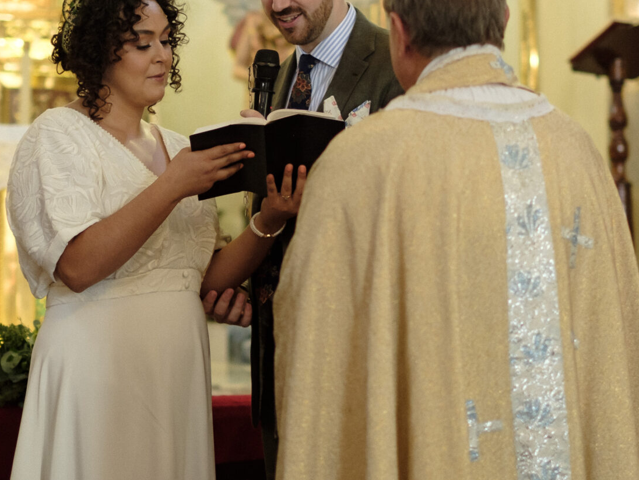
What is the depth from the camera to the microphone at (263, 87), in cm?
260.2
